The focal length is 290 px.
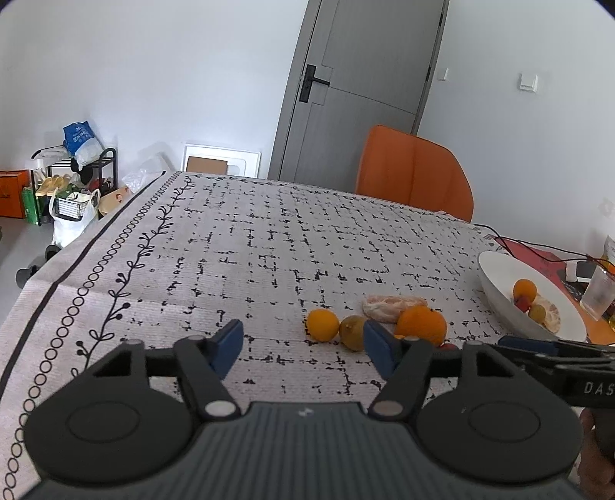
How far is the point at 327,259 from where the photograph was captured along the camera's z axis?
1.004ft

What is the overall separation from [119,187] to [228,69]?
0.99 metres

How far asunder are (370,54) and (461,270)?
5.169 feet

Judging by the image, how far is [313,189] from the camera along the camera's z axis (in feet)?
1.72

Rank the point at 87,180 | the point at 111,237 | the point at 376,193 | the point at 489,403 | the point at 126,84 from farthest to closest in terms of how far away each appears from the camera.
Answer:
the point at 87,180, the point at 126,84, the point at 376,193, the point at 111,237, the point at 489,403

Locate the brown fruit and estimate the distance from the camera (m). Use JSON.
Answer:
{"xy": [352, 332], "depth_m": 0.198}

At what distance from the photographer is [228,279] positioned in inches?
9.51

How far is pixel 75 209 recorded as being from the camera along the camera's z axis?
44.64 inches

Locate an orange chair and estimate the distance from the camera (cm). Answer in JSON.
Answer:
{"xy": [414, 173], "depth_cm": 84.5}

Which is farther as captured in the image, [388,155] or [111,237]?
[388,155]

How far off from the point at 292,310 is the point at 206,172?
1534mm

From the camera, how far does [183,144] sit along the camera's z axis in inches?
58.93

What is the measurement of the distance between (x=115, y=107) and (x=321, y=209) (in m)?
1.66

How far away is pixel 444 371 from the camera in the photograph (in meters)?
0.08

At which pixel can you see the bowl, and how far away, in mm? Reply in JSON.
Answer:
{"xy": [496, 269], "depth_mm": 352}

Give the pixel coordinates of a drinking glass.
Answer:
[597, 295]

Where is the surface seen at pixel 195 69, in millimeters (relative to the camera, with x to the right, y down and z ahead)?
(-615, -1056, 1274)

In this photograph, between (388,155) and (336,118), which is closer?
(388,155)

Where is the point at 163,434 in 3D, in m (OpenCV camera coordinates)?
(-0.030, 0.037, 0.046)

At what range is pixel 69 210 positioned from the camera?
1132 mm

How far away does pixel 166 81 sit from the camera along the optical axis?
1.27 meters
